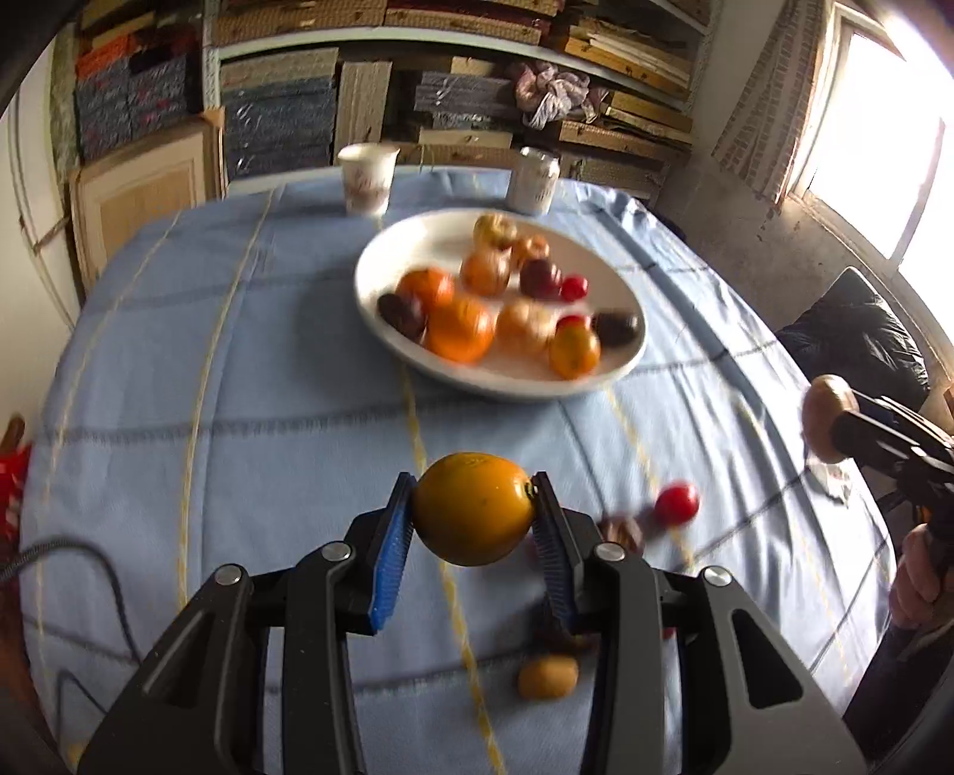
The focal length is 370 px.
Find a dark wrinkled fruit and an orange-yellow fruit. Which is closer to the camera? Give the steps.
Dark wrinkled fruit: pixel (402, 313), depth ≈ 23.8 cm
Orange-yellow fruit: pixel (471, 507), depth ≈ 10.1 cm
Compare the depths: 10.1 < 23.8
Closer to the camera: orange-yellow fruit
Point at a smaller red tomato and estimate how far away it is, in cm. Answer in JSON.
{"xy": [677, 504], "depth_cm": 20.3}
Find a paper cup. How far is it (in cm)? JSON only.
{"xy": [365, 163], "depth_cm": 34.8}
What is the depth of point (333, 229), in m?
0.380
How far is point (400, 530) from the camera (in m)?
0.096
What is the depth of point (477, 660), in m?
0.153
